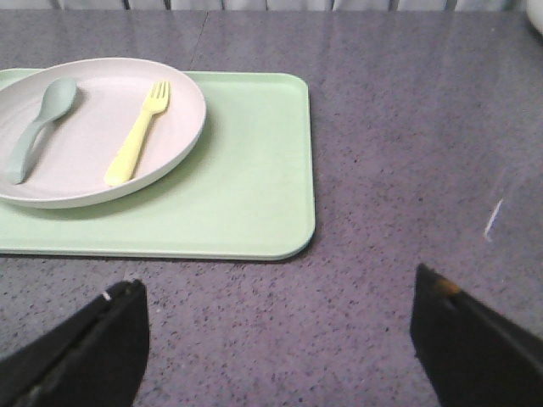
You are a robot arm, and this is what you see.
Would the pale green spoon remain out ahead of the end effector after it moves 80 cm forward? No.
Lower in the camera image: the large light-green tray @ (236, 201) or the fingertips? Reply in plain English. In the camera image, the fingertips appear lower than the large light-green tray @ (236, 201).
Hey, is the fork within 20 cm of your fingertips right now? No.
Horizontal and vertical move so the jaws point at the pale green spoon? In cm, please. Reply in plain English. 22.7 cm left and 1.0 cm up to line up with the pale green spoon.
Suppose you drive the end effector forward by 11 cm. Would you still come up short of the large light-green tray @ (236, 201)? Yes.
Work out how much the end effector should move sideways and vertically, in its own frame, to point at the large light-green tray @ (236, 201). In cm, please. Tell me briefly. You'd move 3.3 cm left and 6.0 cm down.
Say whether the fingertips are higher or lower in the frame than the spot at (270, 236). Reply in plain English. In the frame, the fingertips appear lower than the spot at (270, 236).
